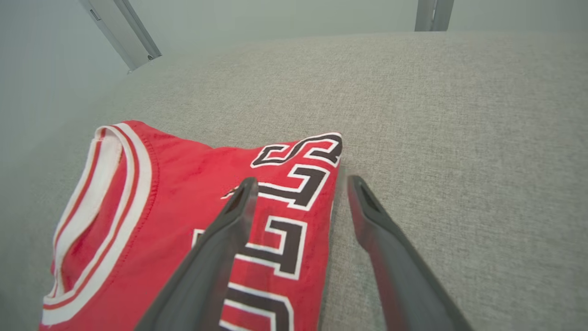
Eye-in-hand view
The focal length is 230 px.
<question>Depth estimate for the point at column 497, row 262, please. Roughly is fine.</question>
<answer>roughly 0.11m</answer>
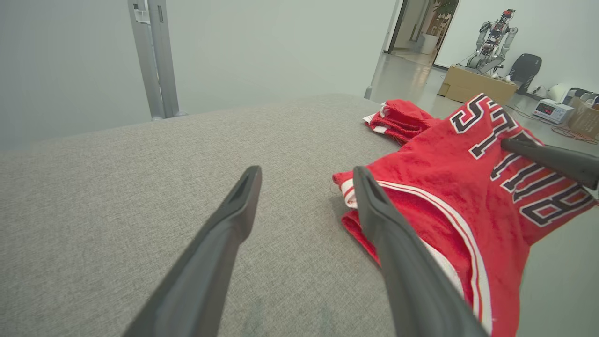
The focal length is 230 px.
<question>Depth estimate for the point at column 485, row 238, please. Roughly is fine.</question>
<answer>roughly 0.20m</answer>
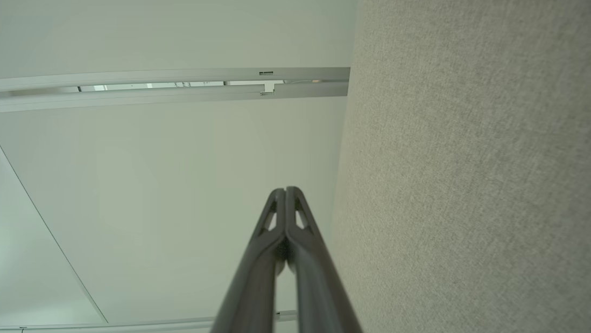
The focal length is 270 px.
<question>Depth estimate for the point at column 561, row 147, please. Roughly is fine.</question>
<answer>roughly 0.12m</answer>
